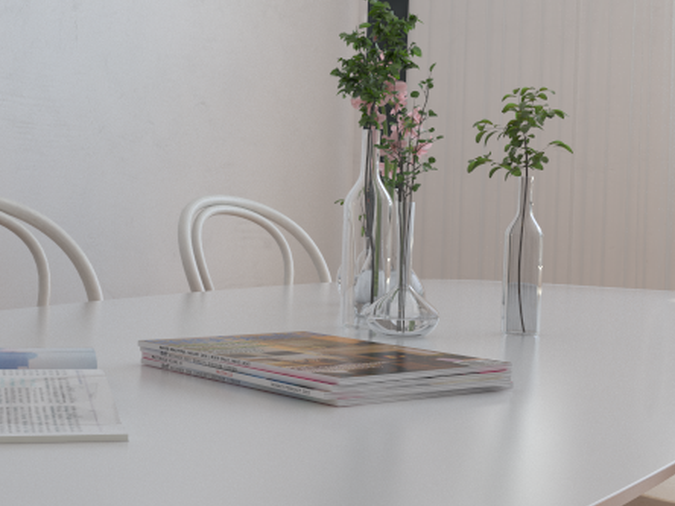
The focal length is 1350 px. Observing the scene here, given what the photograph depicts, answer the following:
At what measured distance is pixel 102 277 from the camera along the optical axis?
2708mm

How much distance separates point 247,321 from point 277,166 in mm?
1774

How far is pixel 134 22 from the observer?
9.04 feet

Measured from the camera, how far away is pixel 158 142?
287cm

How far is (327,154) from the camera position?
3.64m

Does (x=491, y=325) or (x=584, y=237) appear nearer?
(x=491, y=325)

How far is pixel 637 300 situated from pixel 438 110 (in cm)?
149

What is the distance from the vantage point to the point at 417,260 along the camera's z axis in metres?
3.67

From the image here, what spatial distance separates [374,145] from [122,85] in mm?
1317

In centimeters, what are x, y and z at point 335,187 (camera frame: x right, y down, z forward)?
(-1, -18, 370)

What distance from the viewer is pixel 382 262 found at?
157 centimetres

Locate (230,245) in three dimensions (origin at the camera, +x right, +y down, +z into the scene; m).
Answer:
(-0.25, -0.02, 3.18)

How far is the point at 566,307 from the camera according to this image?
2001mm

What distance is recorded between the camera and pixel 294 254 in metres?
3.49

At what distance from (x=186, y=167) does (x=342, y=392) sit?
202 cm

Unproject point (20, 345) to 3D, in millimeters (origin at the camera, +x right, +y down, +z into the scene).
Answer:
(-304, 88, 1313)

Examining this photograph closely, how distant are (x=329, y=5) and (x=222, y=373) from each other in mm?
2614

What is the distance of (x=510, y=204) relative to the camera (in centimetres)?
355

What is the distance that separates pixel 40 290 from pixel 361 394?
1.01 m

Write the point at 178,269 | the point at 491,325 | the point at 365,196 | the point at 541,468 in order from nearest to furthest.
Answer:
the point at 541,468 < the point at 365,196 < the point at 491,325 < the point at 178,269

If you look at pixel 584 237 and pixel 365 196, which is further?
pixel 584 237

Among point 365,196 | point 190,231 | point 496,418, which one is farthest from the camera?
point 190,231

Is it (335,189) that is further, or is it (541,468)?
(335,189)
